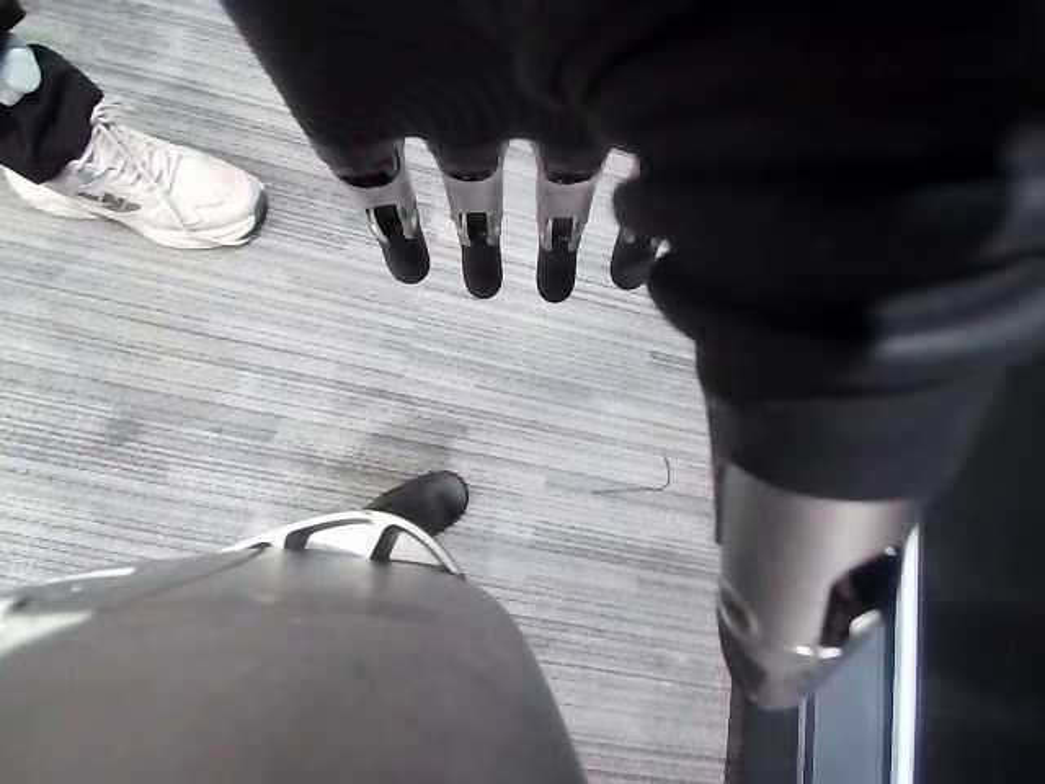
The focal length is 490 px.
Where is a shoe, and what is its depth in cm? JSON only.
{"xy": [433, 498], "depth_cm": 55.6}
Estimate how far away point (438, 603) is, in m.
0.197
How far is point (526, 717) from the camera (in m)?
0.145
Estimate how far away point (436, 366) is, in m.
0.628
